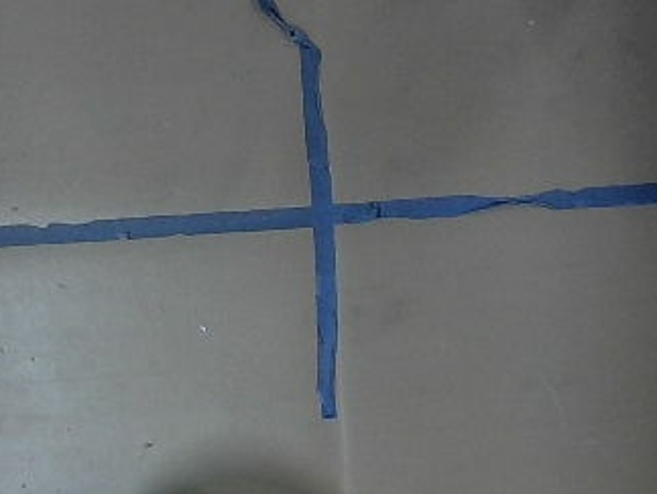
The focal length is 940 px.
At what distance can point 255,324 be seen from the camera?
1.495 feet

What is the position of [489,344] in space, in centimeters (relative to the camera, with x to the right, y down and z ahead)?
(7.9, 4.8, 46.0)

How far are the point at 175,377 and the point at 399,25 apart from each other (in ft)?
0.649

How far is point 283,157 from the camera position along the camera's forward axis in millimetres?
447

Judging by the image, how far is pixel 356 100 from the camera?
0.445 meters

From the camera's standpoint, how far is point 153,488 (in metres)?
0.464

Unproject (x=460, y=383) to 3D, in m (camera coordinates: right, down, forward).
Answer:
(0.065, 0.067, 0.462)

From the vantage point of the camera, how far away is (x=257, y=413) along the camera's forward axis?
46.1cm

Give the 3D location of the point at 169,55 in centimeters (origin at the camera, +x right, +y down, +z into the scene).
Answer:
(-7.3, -8.8, 44.0)

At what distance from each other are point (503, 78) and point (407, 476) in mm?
199

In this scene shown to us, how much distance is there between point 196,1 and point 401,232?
14.3 centimetres

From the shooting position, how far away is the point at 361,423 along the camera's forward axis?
463 mm

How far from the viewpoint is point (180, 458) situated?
462 mm

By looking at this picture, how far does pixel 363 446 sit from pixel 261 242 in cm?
11.4

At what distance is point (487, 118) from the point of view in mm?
448

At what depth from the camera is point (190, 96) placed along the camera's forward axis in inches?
17.41

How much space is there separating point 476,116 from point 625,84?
2.77 inches

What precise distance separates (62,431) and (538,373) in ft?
0.779
